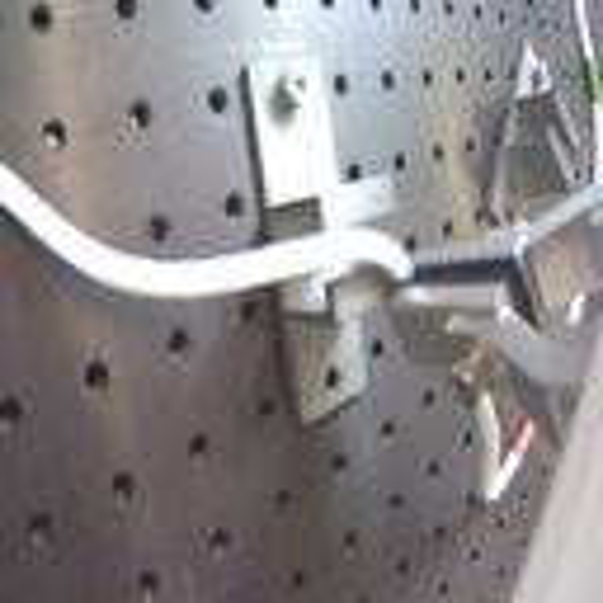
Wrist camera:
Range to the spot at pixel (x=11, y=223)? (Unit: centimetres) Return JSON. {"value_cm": 10.6}
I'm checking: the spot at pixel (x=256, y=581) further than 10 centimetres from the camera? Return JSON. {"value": true}
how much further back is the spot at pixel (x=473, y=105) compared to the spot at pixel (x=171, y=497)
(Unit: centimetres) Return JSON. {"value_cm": 8.1}
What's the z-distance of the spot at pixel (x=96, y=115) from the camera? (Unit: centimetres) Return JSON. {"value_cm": 11.8}
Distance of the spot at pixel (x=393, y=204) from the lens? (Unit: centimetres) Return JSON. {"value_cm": 14.3}
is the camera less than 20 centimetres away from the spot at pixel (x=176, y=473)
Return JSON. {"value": true}
